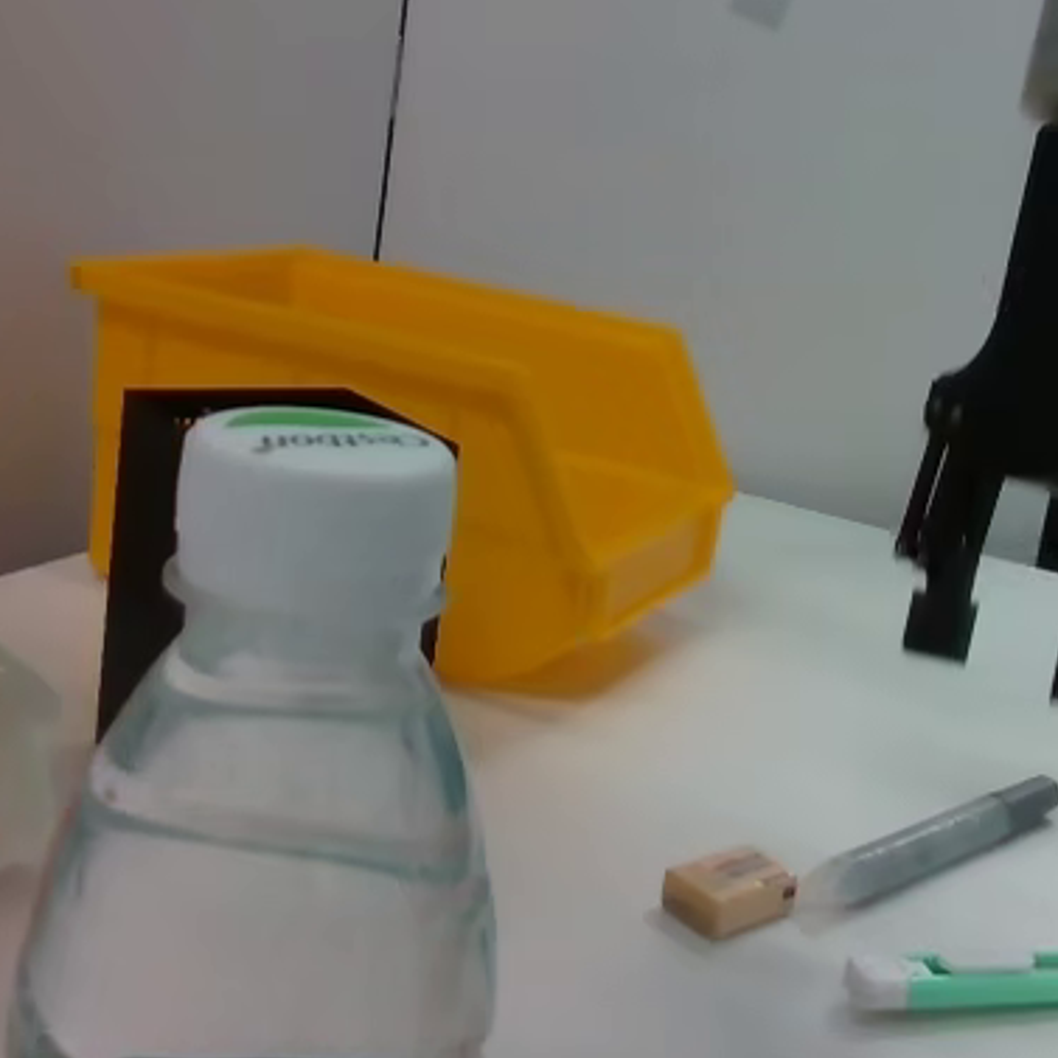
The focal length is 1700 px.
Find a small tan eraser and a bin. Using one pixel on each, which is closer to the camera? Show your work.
Small tan eraser: pixel (733, 893), depth ≈ 45.9 cm
Bin: pixel (596, 475), depth ≈ 69.4 cm
Depths: 45.9 < 69.4
Closer: small tan eraser
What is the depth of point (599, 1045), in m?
0.402
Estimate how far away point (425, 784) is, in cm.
21.0
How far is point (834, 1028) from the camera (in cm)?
42.5
